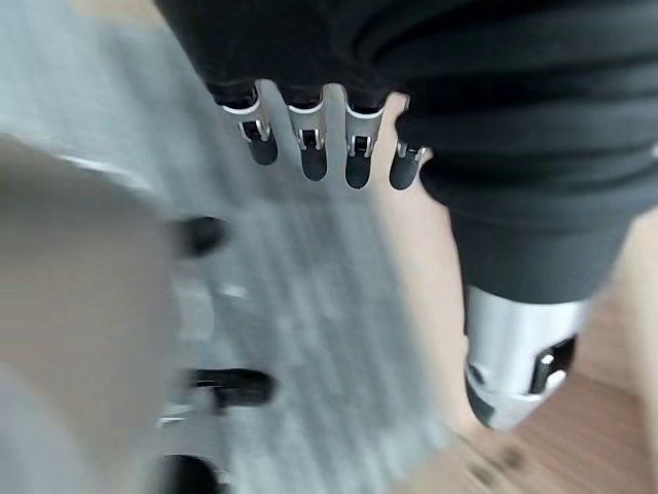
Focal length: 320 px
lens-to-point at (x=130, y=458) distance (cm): 15.6
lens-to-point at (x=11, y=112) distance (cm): 46.7
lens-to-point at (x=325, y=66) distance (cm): 6.7
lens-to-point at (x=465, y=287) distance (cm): 6.7
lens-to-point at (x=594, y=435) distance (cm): 51.3
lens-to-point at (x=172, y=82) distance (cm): 52.0
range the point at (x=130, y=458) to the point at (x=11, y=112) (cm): 58.0
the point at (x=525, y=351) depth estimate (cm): 6.3
